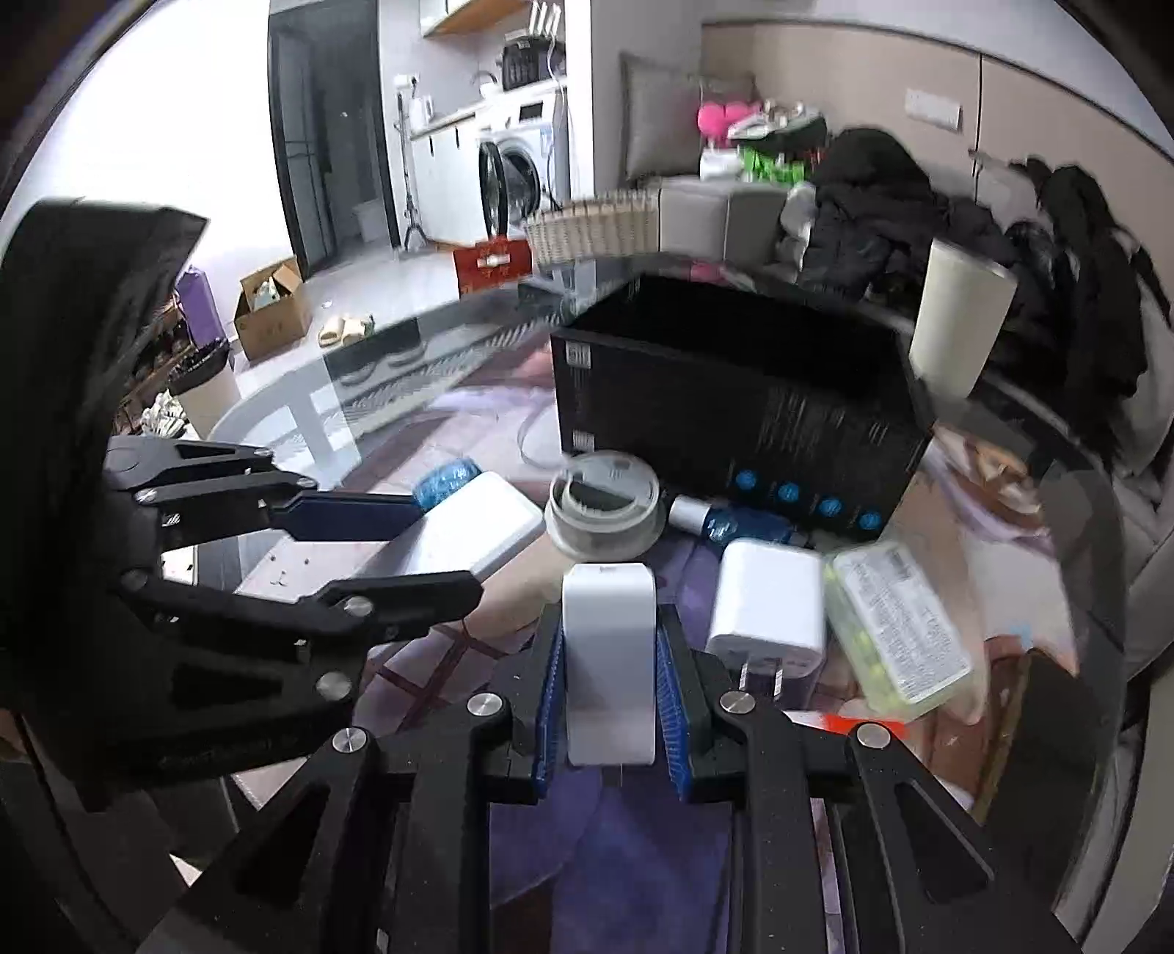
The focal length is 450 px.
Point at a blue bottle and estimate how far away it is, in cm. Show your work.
Location: (719, 525)
Endpoints: (668, 519), (787, 541)
Apparent span = √((787 - 668)² + (541 - 519)²) = 121 px
True span ≈ 5.6 cm
Depth = focal length · true span / apparent span = 450 · 5.6 / 121 = 20.8 cm
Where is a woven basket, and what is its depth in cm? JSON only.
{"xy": [621, 223], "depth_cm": 99.1}
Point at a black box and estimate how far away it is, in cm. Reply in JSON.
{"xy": [789, 402], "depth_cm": 17.1}
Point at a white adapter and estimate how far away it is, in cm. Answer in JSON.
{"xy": [609, 601], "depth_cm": 10.8}
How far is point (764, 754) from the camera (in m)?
0.061
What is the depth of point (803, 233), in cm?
78.7
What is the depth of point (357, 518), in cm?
14.9
